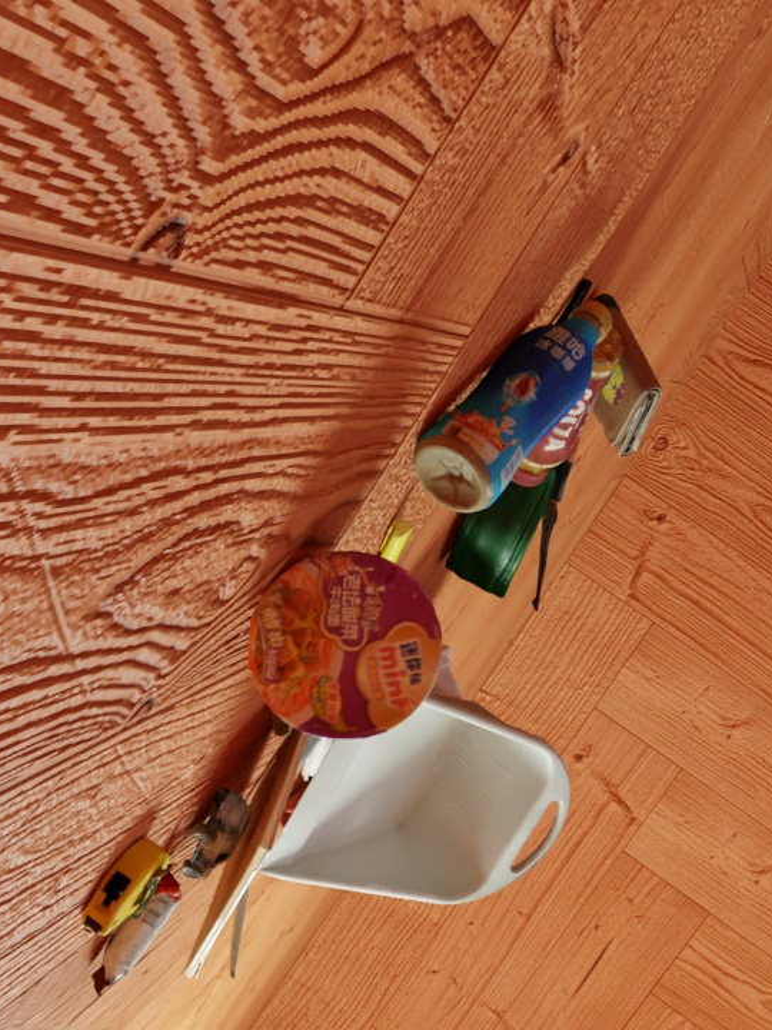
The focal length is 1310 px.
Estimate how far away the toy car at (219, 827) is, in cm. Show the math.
Endpoints: (240, 793), (194, 879)
True size: about 7.4 cm
Size in pixels = sqrt((240 - 194)^2 + (879 - 793)^2) = 98 px
Depth = focal length * true size / size in pixels = 1310 * 7.4 / 98 = 98.9 cm
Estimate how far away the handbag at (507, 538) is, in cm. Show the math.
Endpoints: (447, 567), (568, 464)
True size: about 15.4 cm
Size in pixels = sqrt((568 - 447)^2 + (567 - 464)^2) = 159 px
Depth = focal length * true size / size in pixels = 1310 * 15.4 / 159 = 126.9 cm
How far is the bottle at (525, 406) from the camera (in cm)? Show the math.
Endpoints: (611, 313), (431, 497)
True size: about 18.2 cm
Size in pixels = sqrt((611 - 431)^2 + (497 - 313)^2) = 257 px
Depth = focal length * true size / size in pixels = 1310 * 18.2 / 257 = 92.8 cm
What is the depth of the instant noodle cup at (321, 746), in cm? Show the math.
Endpoints: (299, 780), (454, 671)
True size: about 19.3 cm
Size in pixels = sqrt((454 - 299)^2 + (780 - 671)^2) = 189 px
Depth = focal length * true size / size in pixels = 1310 * 19.3 / 189 = 133.8 cm
